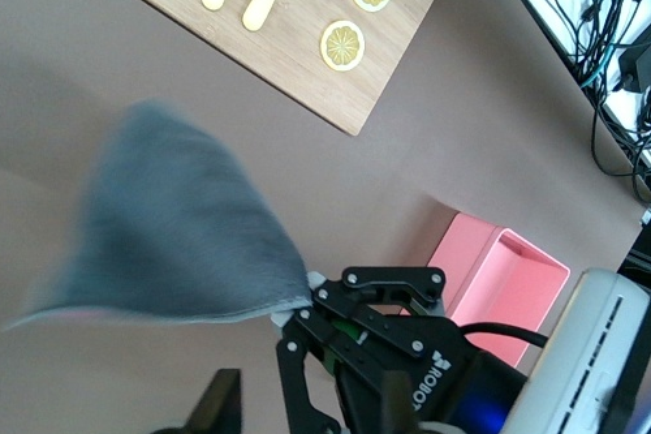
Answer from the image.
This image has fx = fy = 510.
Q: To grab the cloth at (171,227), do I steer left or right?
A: Left.
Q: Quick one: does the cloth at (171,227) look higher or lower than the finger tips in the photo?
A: Higher.
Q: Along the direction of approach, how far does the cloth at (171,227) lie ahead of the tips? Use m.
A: 0.118 m.
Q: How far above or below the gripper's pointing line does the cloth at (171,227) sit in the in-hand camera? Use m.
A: Up 0.040 m.
